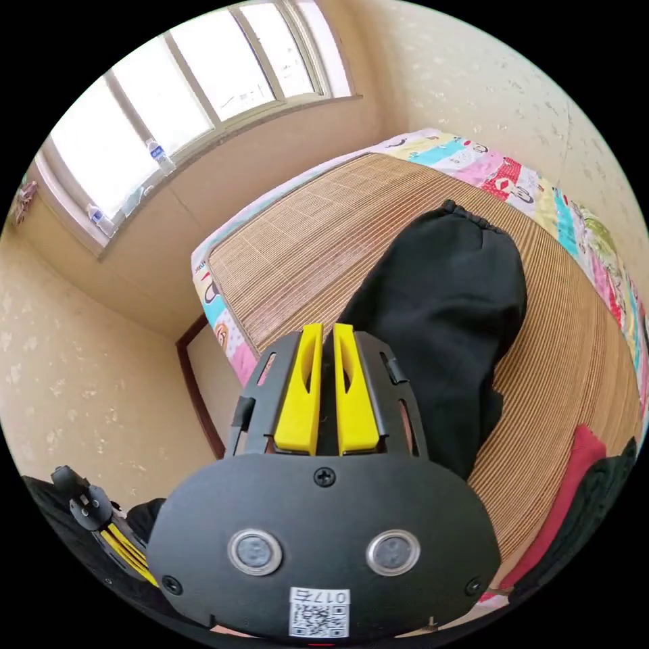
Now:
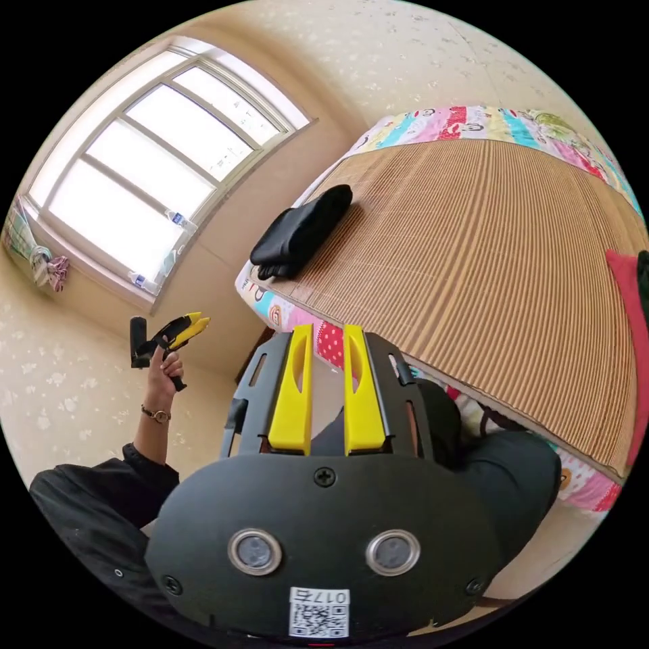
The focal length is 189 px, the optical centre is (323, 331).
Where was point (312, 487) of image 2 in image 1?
on the gripper
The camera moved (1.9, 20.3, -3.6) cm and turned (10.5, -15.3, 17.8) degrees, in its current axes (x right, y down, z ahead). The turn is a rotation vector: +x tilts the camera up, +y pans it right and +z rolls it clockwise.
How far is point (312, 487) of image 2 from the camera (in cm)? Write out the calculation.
Match in image 1: it moves with the camera, so can't triangulate
Estimated depth ≈ 4.2 cm
